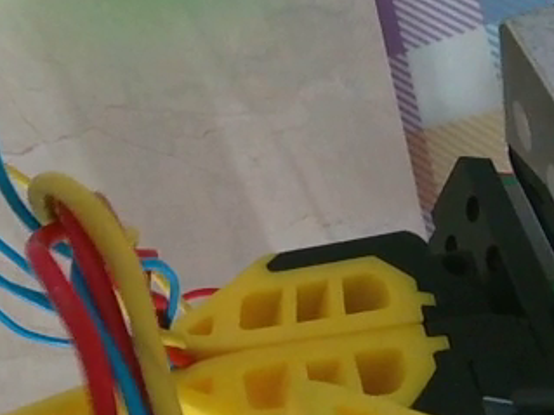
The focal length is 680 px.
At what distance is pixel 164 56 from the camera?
411mm

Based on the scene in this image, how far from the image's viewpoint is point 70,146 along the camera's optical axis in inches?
13.37

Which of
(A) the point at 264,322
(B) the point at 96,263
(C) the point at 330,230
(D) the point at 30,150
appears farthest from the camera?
(C) the point at 330,230

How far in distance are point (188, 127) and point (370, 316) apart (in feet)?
0.931

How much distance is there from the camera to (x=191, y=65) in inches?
17.03

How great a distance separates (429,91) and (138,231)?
48.2cm

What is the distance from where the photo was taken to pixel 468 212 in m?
0.181

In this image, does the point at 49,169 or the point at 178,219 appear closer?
the point at 49,169

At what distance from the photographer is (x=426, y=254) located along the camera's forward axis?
16.9 centimetres

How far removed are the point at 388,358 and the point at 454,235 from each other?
1.95 inches

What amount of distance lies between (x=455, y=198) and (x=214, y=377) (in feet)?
0.264

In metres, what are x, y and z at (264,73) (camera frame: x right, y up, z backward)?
(-0.010, 0.099, -0.500)

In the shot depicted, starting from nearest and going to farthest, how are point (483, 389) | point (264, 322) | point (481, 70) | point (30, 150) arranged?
point (483, 389)
point (264, 322)
point (30, 150)
point (481, 70)

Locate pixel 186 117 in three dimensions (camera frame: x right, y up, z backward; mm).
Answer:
(-57, 56, -419)

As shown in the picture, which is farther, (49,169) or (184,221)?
(184,221)

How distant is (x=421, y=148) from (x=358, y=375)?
64.7cm

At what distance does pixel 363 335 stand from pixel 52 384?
0.206 metres

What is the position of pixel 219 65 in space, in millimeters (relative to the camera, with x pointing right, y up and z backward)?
(-39, 97, -456)

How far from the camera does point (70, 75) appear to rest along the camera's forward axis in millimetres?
347

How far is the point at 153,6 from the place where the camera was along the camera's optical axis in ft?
1.347

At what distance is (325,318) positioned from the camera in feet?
0.517

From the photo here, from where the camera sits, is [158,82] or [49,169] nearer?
[49,169]

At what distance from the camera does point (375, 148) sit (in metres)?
0.631
